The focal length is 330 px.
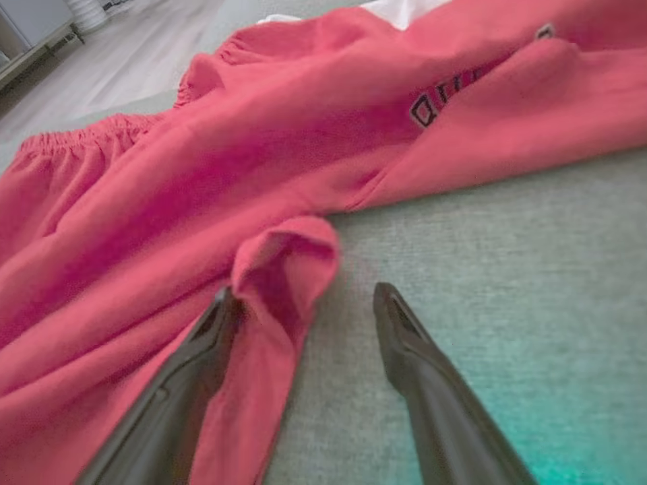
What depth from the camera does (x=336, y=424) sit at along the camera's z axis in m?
0.084

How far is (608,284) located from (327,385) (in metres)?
0.082

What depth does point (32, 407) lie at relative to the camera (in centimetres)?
8.8

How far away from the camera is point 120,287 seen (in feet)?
0.337

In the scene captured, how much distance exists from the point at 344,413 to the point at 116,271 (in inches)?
3.42

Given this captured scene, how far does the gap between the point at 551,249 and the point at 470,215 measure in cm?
2.5

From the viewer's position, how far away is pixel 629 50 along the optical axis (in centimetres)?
13.0

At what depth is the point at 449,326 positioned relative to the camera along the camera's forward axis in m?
0.094

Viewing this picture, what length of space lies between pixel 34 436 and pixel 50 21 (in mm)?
2984

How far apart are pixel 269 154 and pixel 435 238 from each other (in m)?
0.063

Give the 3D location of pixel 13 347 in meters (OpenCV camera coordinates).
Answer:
(-0.100, 0.034, 0.096)

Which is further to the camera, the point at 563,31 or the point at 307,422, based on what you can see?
the point at 563,31

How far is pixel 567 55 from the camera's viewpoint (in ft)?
0.391

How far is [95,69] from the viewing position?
1846 mm

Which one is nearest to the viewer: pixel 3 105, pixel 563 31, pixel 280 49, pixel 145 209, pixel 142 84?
pixel 145 209

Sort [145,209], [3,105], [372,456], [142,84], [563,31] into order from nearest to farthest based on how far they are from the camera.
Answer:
[372,456]
[145,209]
[563,31]
[142,84]
[3,105]

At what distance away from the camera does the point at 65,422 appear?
9.1 centimetres

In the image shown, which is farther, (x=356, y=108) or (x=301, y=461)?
(x=356, y=108)

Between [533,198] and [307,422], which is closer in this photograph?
[307,422]

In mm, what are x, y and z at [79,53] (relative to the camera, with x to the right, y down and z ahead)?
(-1649, -1283, 2198)

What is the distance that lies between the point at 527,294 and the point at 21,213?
20.5 centimetres

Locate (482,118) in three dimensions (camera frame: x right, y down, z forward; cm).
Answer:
(5.4, -4.2, 12.1)

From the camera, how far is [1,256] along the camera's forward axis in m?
0.135
